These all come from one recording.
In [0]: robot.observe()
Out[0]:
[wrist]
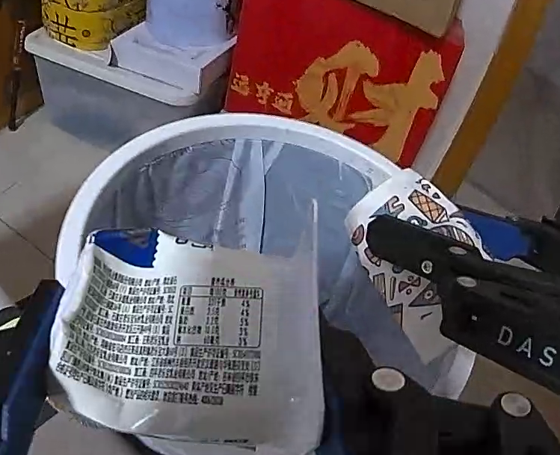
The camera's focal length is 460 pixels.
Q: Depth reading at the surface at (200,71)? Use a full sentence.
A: Along the camera's viewing axis, the surface at (200,71) is 0.764 m out.
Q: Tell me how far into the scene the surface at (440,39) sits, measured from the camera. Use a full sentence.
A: The surface at (440,39) lies at roughly 0.663 m from the camera.
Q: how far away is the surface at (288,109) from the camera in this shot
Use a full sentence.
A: Relative to the camera, the surface at (288,109) sits at a depth of 0.852 m.
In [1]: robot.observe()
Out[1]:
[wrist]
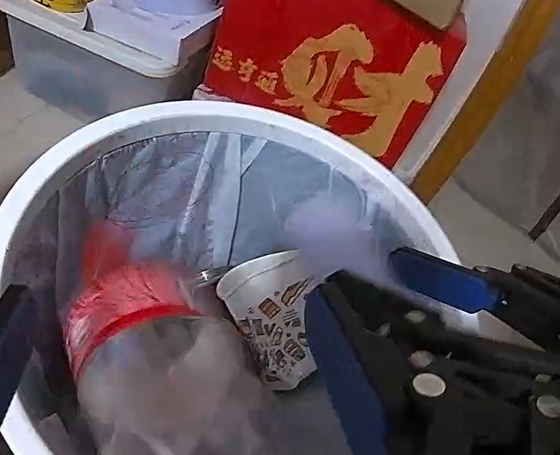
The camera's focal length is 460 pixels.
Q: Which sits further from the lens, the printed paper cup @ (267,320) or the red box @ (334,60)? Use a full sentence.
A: Measured from the camera, the farther of the red box @ (334,60) and the printed paper cup @ (267,320) is the red box.
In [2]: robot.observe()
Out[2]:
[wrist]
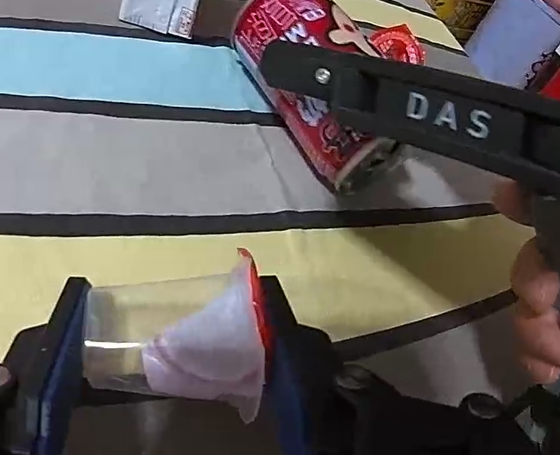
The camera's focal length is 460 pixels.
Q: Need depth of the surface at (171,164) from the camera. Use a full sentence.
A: The surface at (171,164) appears at a camera distance of 0.159 m.
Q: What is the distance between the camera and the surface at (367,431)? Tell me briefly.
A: The surface at (367,431) sits 0.073 m from the camera.
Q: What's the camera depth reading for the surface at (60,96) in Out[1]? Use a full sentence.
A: The range from the camera to the surface at (60,96) in Out[1] is 0.857 m.
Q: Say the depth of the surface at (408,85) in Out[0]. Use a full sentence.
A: The distance between the lens and the surface at (408,85) in Out[0] is 0.735 m.
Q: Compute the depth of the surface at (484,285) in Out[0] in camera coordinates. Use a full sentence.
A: The photo places the surface at (484,285) in Out[0] at a depth of 0.135 m.
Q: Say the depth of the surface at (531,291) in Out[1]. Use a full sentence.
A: Seen from the camera, the surface at (531,291) in Out[1] lies at a depth of 0.178 m.
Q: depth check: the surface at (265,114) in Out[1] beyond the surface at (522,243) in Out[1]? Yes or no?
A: No
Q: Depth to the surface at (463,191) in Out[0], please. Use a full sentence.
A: Judging by eye, the surface at (463,191) in Out[0] is 1.215 m from the camera.
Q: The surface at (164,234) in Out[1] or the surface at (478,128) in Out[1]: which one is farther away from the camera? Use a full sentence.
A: When the surface at (164,234) in Out[1] and the surface at (478,128) in Out[1] are compared by camera distance, the farther is the surface at (478,128) in Out[1].
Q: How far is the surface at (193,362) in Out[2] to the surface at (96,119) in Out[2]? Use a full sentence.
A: Measured in 3D, the distance from the surface at (193,362) in Out[2] to the surface at (96,119) in Out[2] is 0.099 m.
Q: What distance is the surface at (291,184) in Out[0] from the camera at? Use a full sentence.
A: The photo places the surface at (291,184) in Out[0] at a depth of 0.347 m.
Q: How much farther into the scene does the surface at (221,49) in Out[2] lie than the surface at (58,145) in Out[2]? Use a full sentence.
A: Taking the surface at (58,145) in Out[2] as the reference, the surface at (221,49) in Out[2] is farther away by 0.068 m.
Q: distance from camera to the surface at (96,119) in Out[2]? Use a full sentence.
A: The surface at (96,119) in Out[2] appears at a camera distance of 0.153 m.
